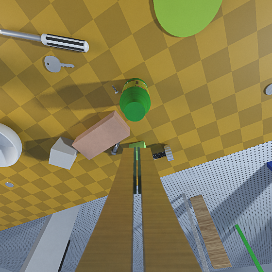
Looking through the camera, the cube seen at (63, 153) is about thirty-two centimetres away.
The depth of the bolt seen at (116, 91) is twenty-nine centimetres.
From where the picture was taken, the surface at (38, 268) is about one hundred sixteen centimetres away.
The range offset of the block seen at (102, 135) beyond the screwdriver seen at (50, 40) is eight centimetres.
